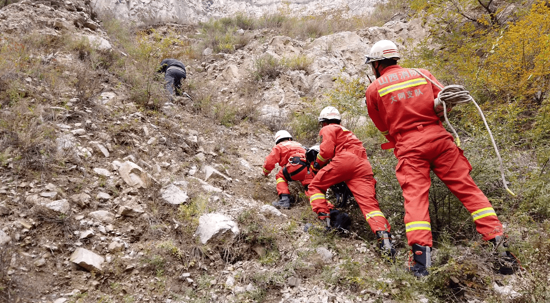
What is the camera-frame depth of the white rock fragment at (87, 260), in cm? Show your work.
Edge pixels: (71, 254), (101, 269)
Real span across the view ≈ 28.5 cm
Apparent span = √((101 − 71)² + (269 − 254)²) = 34 px
Focal length ≈ 290 px
Distance from the camera = focal length × real span / apparent span = 290 × 28.5 / 34 = 243.1 cm
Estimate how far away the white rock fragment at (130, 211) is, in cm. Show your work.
Edge pixels: (117, 211), (143, 211)
Real span across the view ≈ 27.6 cm
Apparent span = 143 − 117 = 26 px
Distance from the camera = focal length × real span / apparent span = 290 × 27.6 / 26 = 307.8 cm
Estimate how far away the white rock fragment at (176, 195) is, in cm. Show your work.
Edge pixels: (161, 196), (187, 196)
Real span across the view ≈ 31.0 cm
Apparent span = 187 − 161 = 26 px
Distance from the camera = focal length × real span / apparent span = 290 × 31.0 / 26 = 345.8 cm
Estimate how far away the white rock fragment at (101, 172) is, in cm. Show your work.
Edge pixels: (93, 169), (110, 173)
Real span across the view ≈ 21.1 cm
Apparent span = √((110 − 93)² + (173 − 169)²) = 17 px
Distance from the camera = focal length × real span / apparent span = 290 × 21.1 / 17 = 359.9 cm
